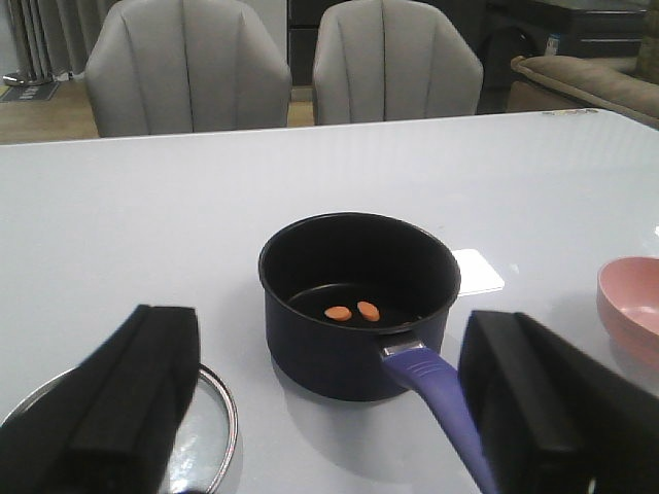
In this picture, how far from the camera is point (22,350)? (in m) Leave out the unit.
0.445

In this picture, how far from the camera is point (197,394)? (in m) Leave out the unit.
0.408

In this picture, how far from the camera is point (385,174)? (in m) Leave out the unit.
0.791

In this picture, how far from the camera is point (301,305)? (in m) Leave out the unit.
0.502

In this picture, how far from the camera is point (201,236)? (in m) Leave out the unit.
0.615

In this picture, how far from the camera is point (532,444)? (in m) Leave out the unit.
0.075

